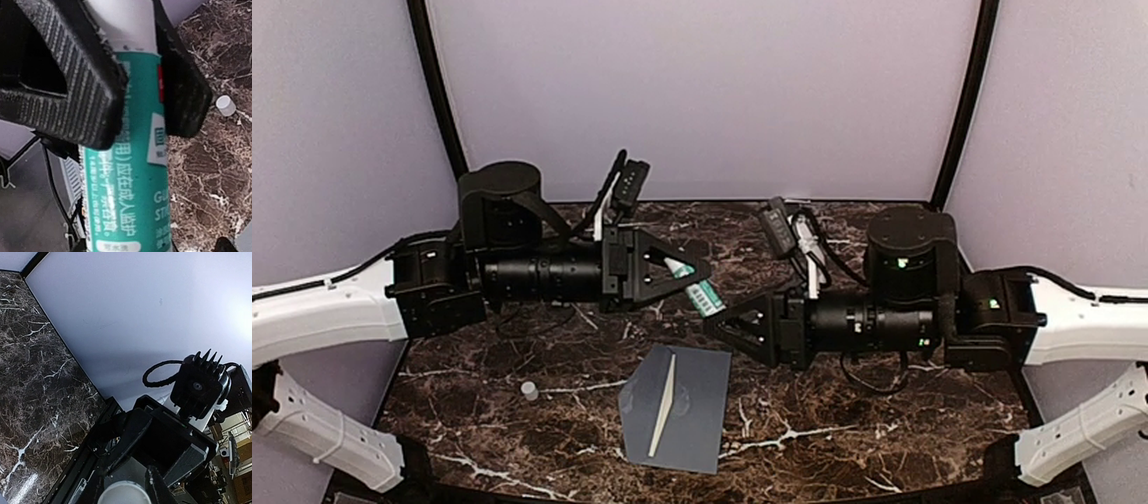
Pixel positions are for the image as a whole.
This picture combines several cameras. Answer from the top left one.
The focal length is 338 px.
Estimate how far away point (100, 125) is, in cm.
6.8
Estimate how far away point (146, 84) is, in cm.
8.2
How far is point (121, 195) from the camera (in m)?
0.075
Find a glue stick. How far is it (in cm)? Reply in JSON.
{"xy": [129, 178], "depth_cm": 7.6}
